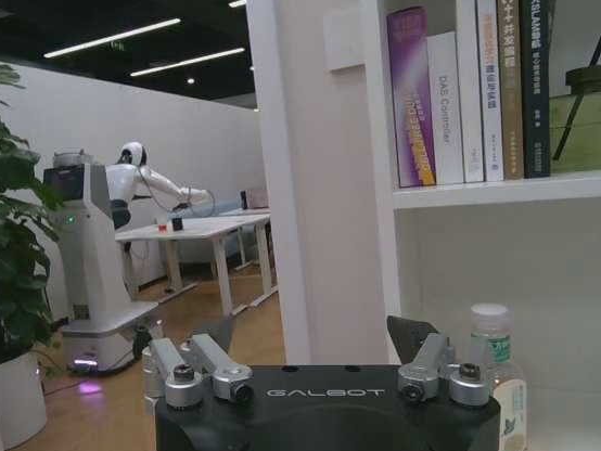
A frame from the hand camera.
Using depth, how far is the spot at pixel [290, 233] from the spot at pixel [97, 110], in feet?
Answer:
12.9
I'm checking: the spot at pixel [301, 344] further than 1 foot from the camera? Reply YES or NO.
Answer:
YES
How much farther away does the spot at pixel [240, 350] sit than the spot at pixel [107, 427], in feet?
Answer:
2.4
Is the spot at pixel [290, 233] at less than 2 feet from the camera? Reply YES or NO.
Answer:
NO
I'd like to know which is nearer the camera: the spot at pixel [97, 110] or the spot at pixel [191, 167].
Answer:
spot at pixel [97, 110]
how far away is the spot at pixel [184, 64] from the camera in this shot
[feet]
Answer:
20.2
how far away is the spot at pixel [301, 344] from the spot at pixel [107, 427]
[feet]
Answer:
5.5
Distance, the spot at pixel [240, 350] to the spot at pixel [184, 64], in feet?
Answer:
15.9
